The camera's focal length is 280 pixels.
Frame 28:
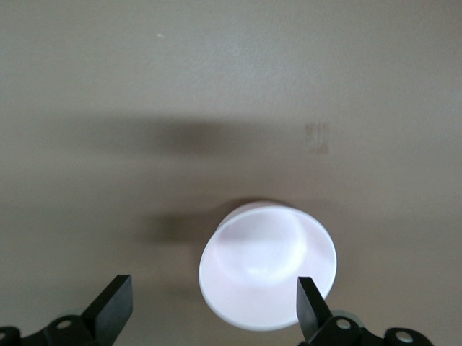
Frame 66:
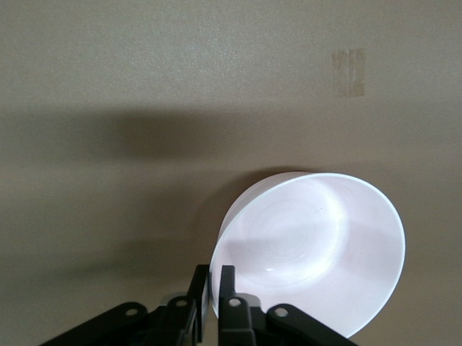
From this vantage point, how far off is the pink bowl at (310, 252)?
approximately 20.3 cm
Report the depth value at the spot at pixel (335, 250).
approximately 20.0 cm
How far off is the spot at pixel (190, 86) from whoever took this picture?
approximately 16.0 cm
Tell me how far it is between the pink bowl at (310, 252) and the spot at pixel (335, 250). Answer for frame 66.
approximately 1.7 cm
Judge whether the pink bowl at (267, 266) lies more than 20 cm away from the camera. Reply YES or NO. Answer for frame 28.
YES
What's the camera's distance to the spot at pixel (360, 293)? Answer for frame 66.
approximately 18.0 cm
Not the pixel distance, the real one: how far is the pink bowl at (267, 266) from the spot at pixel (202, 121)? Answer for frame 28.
approximately 15.5 cm
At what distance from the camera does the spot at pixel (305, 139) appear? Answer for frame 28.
approximately 25.3 cm
